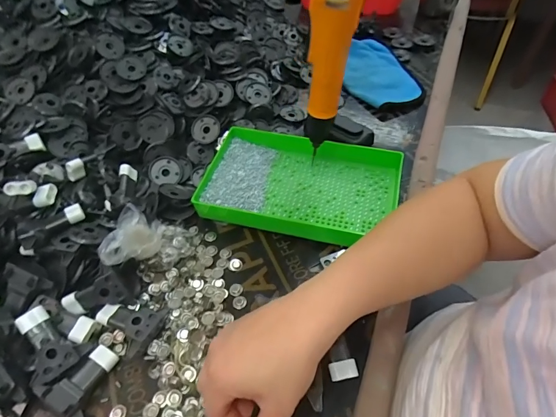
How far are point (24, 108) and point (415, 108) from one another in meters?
0.590

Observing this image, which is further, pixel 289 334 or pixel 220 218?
pixel 220 218

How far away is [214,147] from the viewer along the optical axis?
1.824 ft

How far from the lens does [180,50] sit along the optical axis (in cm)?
61.0

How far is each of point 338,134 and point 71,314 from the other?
0.409 metres

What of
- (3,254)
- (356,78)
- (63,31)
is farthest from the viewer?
(356,78)

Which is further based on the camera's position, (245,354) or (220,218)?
(220,218)

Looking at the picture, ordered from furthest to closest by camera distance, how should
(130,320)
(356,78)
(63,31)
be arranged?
(356,78) > (63,31) > (130,320)

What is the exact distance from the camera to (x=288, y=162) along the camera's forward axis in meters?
0.530

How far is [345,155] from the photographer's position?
20.20 inches

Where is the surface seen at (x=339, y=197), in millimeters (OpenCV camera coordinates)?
(79, -15, 483)

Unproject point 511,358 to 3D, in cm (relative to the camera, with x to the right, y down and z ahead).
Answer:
(15.4, 9.9, 24.6)

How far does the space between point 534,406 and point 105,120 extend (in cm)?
54.2

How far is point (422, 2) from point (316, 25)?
0.660m

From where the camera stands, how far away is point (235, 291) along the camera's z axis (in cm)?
41.5

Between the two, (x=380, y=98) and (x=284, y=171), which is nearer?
(x=284, y=171)

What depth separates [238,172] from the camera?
50.4 cm

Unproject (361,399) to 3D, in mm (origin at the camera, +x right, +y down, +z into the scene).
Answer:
(76, 173, 339)

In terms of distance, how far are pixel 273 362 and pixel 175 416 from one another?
14.3cm

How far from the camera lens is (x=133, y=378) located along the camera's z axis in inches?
14.20

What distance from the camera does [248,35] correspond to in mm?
711

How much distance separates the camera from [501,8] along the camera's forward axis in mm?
1868

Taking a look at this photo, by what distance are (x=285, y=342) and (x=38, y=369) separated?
0.246 m
